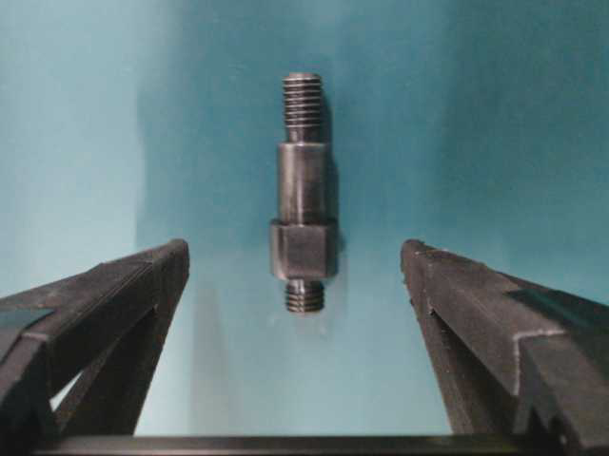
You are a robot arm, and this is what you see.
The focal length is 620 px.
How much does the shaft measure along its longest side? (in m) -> 0.057 m
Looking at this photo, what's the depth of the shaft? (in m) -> 0.144 m
